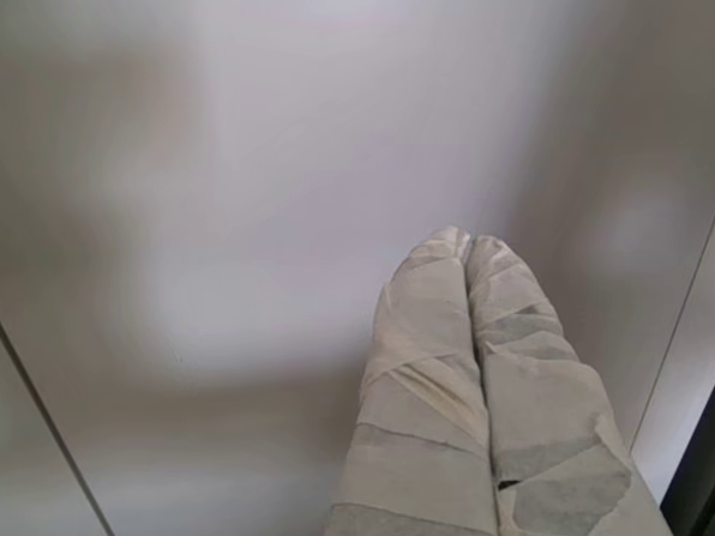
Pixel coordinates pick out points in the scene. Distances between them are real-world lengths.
straight-line distance the spot at (534, 151) to the spot at (25, 343): 11 inches.
the spot at (343, 60) depth estimate: 14 inches.
the spot at (22, 347) range from camera: 16 inches.
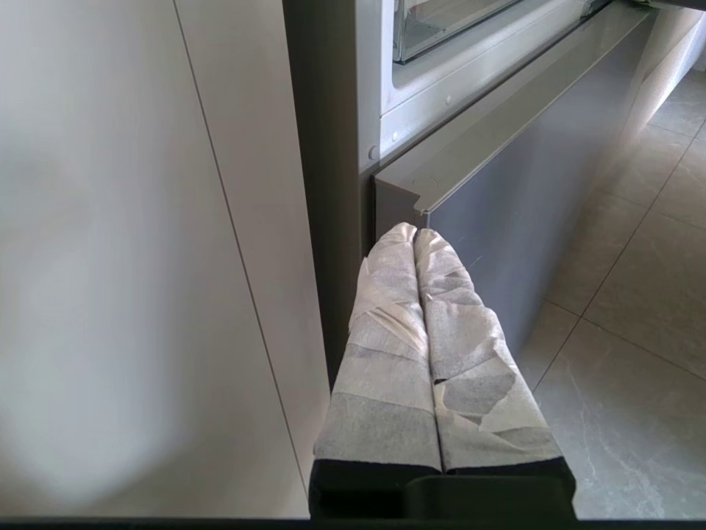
straight-line distance the spot at (83, 372) to the spot at (31, 271): 3 inches.
the spot at (174, 182) depth estimate: 10 inches.
the spot at (31, 271) range from camera: 8 inches.
